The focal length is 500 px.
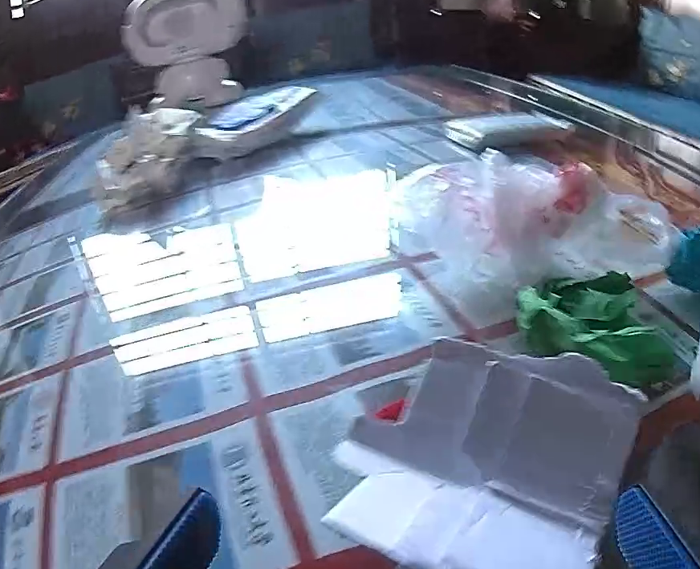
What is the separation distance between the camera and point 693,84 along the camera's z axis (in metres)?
1.203

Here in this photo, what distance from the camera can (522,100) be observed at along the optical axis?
2.373 ft

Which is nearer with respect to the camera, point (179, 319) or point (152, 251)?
point (179, 319)

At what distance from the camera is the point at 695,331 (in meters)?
0.206

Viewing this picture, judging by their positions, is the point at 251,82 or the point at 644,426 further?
the point at 251,82

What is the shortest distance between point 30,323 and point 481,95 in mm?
730

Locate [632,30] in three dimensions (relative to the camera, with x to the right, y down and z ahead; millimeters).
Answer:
(988, -990, 1441)

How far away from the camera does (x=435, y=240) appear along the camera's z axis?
25.4 centimetres

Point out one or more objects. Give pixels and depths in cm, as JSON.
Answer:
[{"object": "folded white paper sheets", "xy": [498, 483], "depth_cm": 13.2}]

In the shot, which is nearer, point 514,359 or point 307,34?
point 514,359

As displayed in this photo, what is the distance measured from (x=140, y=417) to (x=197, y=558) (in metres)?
0.128

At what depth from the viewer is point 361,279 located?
0.278 meters

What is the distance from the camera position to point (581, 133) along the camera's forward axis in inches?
21.21

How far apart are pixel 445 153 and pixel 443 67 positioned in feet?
2.603

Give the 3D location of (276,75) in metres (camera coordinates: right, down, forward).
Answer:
(-0.321, -0.868, 1.907)

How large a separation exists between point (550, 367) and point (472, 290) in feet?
0.406

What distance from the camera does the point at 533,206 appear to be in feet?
0.792

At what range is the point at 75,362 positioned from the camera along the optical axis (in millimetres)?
247
